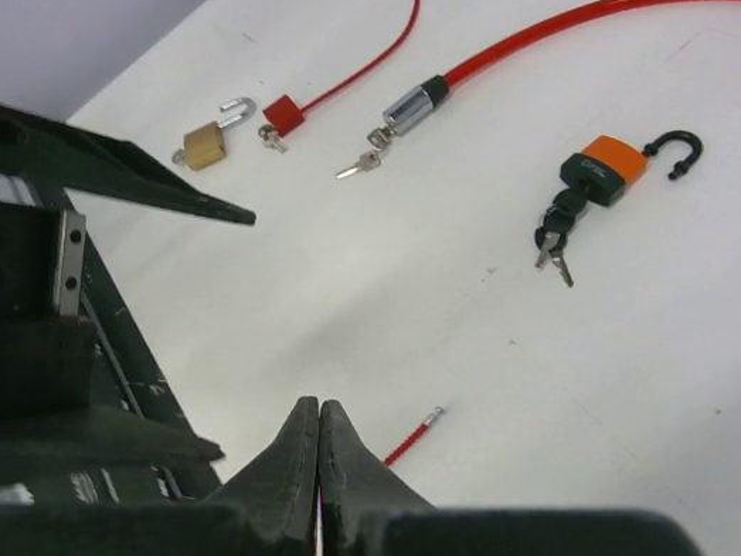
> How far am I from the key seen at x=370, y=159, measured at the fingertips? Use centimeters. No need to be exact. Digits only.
40
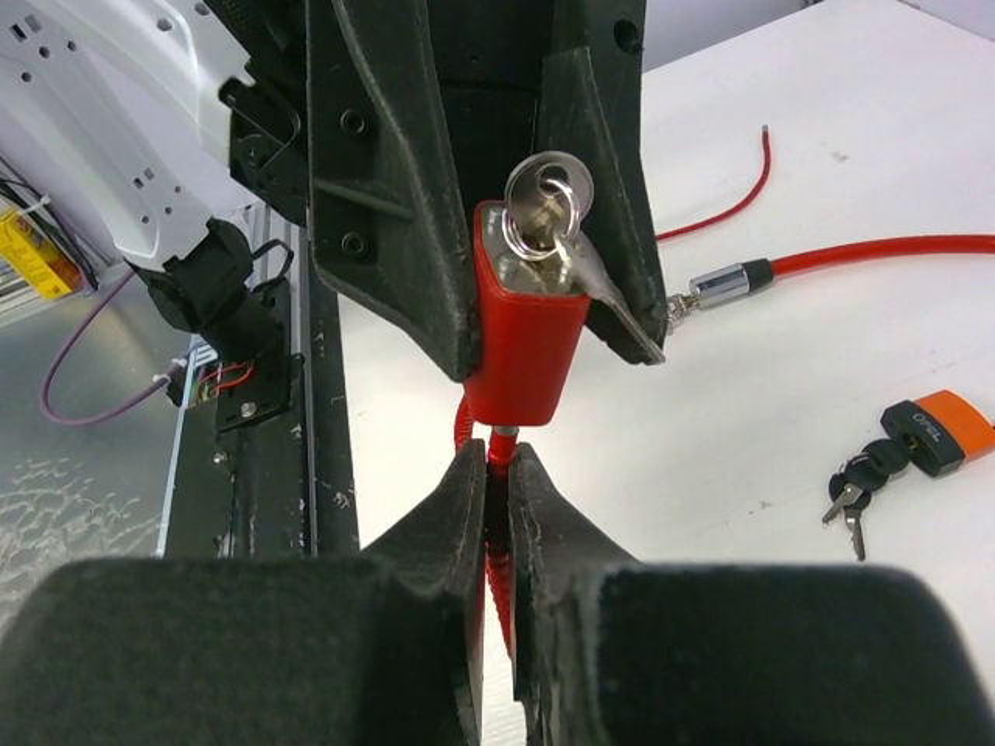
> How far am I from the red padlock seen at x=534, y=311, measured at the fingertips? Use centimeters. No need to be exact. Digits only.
6
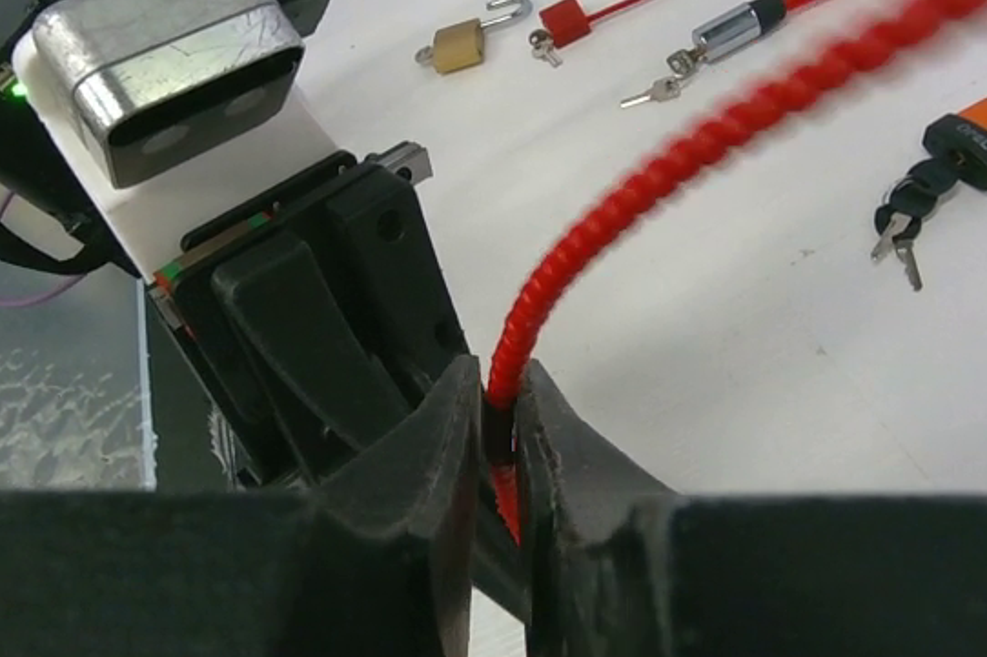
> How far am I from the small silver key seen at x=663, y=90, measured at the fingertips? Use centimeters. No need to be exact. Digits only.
39
